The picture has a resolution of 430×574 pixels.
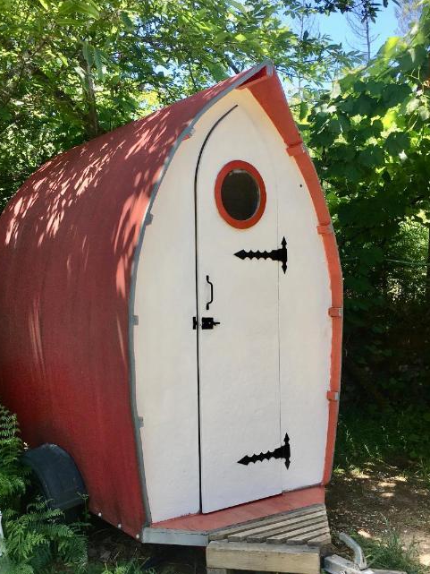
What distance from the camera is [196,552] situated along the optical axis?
4011 millimetres

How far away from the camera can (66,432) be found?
4180 mm

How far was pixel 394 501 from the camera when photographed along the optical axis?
5120mm

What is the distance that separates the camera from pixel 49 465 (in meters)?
4.07

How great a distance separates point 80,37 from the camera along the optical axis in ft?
18.1

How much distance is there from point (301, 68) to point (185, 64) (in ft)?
4.57

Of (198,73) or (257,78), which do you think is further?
(198,73)

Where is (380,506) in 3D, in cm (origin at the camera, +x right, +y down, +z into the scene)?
(139, 184, 499)

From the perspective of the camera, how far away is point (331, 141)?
632 cm

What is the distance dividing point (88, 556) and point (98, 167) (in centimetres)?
275

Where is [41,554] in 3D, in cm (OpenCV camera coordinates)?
(-111, 171, 376)

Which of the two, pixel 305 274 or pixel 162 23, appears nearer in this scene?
pixel 305 274

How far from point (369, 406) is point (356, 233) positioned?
2131mm

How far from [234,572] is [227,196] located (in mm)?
2458

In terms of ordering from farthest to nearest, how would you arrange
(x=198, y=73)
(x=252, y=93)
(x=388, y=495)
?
(x=198, y=73) > (x=388, y=495) > (x=252, y=93)

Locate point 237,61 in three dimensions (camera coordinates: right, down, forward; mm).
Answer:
(252, -2567, 7002)

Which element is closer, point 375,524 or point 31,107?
point 375,524

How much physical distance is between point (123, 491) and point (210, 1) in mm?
4733

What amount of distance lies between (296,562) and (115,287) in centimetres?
189

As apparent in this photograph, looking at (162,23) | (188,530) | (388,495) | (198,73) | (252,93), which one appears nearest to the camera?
(188,530)

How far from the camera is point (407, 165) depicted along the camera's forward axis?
22.9 ft

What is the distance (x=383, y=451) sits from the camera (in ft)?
20.9

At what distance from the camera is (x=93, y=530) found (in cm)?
436
